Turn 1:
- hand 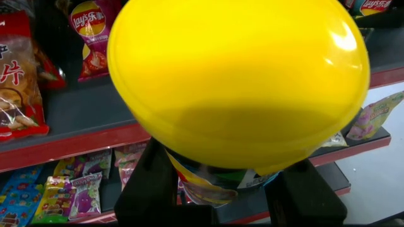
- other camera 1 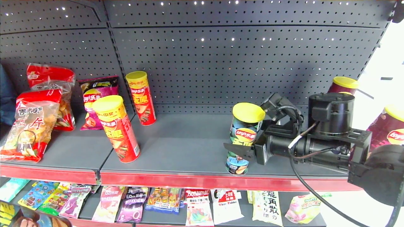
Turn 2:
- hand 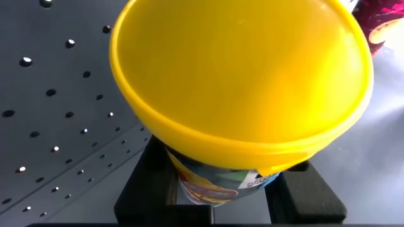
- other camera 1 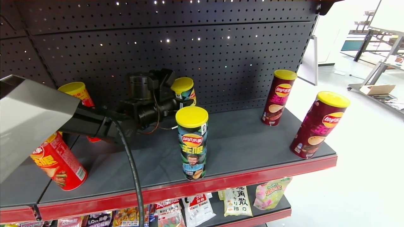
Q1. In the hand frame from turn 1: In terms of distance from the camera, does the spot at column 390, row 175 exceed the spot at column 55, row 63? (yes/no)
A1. yes

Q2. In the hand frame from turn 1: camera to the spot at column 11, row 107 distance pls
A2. Its depth is about 38.4 cm.

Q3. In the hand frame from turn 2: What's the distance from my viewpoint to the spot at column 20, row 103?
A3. It's about 14.3 cm away.

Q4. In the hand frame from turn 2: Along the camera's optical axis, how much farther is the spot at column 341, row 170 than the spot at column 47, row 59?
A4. The spot at column 341, row 170 sits 10.6 cm further back.

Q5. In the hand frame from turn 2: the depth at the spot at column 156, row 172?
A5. Maybe 7.9 cm.

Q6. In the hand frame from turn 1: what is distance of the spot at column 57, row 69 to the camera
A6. Maybe 50.2 cm.

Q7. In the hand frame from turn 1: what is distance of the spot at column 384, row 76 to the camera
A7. 46.4 cm or so.

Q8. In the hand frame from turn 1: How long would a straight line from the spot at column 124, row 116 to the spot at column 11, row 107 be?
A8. Somewhere around 20.5 cm.

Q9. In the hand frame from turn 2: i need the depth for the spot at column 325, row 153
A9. 25.9 cm or so.

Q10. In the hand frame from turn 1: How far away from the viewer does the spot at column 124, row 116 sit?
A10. Approximately 41.3 cm.

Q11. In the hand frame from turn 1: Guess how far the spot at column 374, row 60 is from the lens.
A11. Looks like 47.8 cm.

